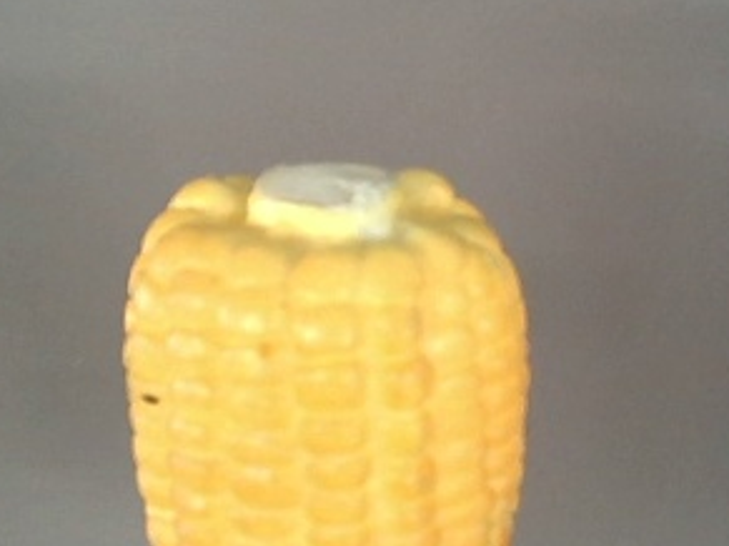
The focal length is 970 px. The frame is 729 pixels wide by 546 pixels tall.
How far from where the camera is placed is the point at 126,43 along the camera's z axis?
0.369 metres

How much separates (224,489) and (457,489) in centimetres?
2.6

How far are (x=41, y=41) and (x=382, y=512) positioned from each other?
0.311m

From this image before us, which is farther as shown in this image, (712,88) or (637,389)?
(637,389)

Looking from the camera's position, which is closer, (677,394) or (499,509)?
(499,509)

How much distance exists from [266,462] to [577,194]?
0.294 metres

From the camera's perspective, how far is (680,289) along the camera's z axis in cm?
39.1

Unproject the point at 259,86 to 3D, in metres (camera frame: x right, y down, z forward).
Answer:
(-0.040, -0.071, 0.371)

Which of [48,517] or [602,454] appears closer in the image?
[602,454]

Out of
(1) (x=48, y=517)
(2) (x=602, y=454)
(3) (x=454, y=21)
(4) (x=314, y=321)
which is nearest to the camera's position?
(4) (x=314, y=321)

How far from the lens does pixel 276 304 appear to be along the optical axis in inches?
4.08

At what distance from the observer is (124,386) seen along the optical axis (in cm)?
42.7

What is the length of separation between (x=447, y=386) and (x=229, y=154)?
0.288m

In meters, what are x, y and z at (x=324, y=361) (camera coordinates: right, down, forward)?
(-0.004, 0.009, 0.103)

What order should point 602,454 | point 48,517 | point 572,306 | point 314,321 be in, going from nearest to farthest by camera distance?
point 314,321 < point 572,306 < point 602,454 < point 48,517

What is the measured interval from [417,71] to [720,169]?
0.124 meters

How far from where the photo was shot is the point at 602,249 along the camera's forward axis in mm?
387

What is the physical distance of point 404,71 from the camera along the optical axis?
0.365m

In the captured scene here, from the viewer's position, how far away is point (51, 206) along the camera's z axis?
0.396 metres

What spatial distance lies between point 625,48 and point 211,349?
0.291 m

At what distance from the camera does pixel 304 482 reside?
106 millimetres

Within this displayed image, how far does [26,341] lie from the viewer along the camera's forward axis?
0.422 meters

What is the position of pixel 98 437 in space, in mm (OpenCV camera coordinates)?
(-118, 73, 438)
